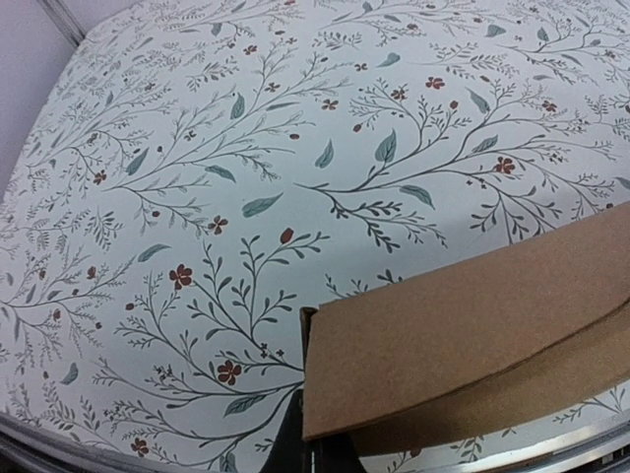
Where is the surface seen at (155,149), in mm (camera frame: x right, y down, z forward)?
(-149, -78, 289)

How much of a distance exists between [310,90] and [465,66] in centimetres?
14.4

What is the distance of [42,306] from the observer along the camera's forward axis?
9.64 inches

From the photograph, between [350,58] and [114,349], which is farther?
[350,58]

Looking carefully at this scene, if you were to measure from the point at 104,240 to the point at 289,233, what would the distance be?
17.1cm

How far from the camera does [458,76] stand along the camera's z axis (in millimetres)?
254

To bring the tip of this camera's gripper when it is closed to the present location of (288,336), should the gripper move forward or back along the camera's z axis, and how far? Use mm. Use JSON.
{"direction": "forward", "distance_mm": 103}

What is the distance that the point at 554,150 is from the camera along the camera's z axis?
0.683 ft

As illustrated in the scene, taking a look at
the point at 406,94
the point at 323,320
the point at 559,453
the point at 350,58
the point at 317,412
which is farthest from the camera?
the point at 350,58

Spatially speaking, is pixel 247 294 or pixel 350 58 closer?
pixel 247 294

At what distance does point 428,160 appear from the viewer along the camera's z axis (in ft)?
0.740

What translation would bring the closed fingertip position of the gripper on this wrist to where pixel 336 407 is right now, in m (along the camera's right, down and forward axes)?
(0.005, -0.012, -0.022)

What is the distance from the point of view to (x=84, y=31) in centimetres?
52.2

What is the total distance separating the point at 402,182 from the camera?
0.731ft

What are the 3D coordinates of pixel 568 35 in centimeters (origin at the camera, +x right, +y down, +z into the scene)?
(29.0, -22.0, 25.7)

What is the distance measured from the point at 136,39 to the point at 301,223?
438mm

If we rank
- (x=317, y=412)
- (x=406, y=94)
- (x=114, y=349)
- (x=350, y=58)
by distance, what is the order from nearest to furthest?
(x=317, y=412)
(x=114, y=349)
(x=406, y=94)
(x=350, y=58)

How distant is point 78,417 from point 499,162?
0.379m

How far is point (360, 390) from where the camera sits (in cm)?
7.2

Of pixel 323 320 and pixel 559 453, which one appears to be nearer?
pixel 323 320

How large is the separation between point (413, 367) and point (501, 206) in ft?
0.565

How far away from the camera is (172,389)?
0.194 meters

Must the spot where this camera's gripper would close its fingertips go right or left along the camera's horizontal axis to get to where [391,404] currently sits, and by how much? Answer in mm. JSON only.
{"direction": "right", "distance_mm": 17}

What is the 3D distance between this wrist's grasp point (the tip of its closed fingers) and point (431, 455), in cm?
11.4

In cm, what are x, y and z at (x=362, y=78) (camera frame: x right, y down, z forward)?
(4.4, -13.4, 27.1)

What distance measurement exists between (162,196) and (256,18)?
258 mm

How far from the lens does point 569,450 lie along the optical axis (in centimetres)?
13.9
